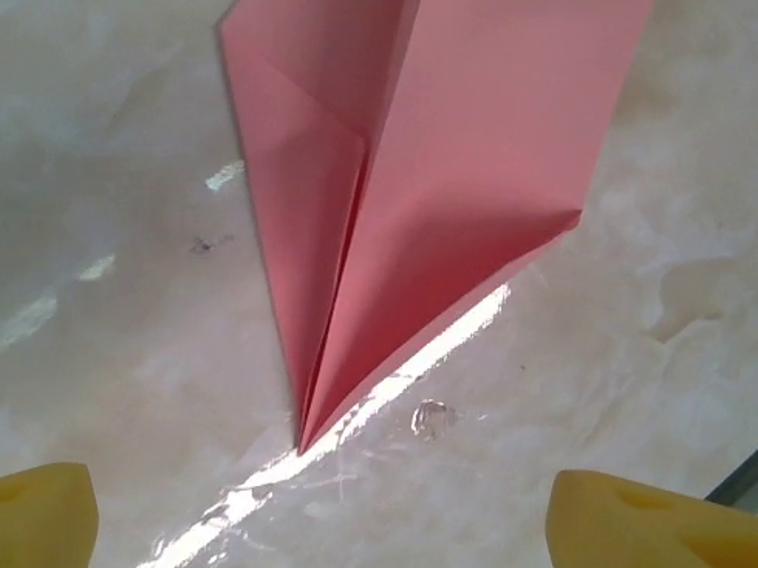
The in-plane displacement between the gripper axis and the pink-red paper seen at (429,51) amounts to 3.4 cm right and 5.0 cm up.
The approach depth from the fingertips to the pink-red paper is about 14.1 cm.
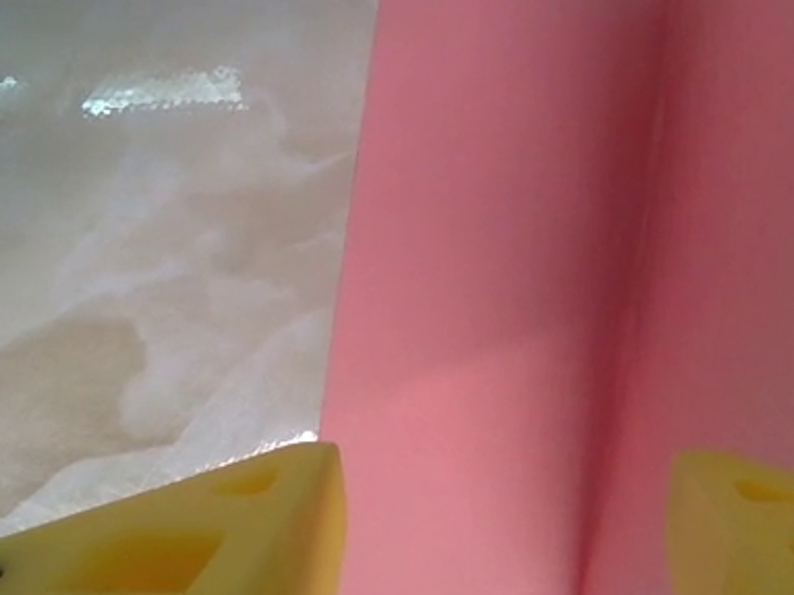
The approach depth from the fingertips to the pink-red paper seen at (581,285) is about 11.4 cm.
